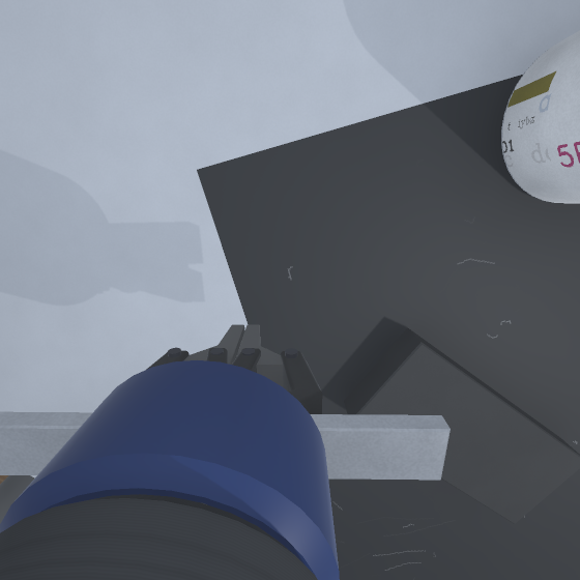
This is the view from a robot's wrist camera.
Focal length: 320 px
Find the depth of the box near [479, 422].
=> Its depth is about 7.1in.
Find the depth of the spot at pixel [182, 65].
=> Its depth is about 5.8in.
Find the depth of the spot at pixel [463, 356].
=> Its depth is about 7.5in.
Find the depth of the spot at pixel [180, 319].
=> Its depth is about 7.1in.
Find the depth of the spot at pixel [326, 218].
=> Its depth is about 6.6in.
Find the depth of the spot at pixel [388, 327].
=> Its depth is about 7.3in.
